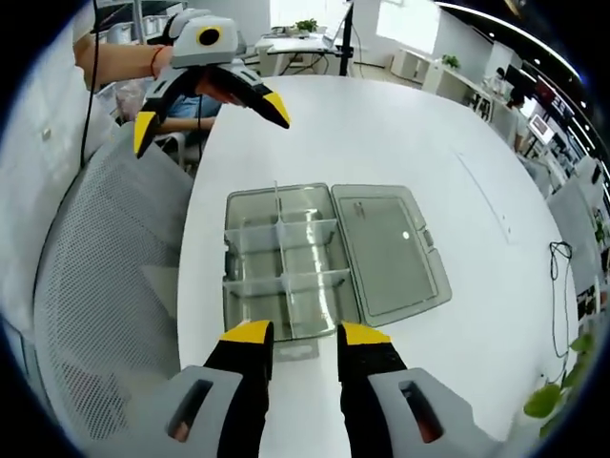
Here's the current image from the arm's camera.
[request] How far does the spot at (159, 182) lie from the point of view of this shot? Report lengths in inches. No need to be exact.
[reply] About 9 inches
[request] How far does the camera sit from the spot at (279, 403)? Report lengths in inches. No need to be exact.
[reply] About 6 inches
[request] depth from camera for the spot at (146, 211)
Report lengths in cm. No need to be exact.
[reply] About 21 centimetres
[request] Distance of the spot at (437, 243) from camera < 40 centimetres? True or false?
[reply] True
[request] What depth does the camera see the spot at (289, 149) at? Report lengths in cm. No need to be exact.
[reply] About 33 centimetres
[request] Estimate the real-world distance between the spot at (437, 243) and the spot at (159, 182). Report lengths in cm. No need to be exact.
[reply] About 41 centimetres
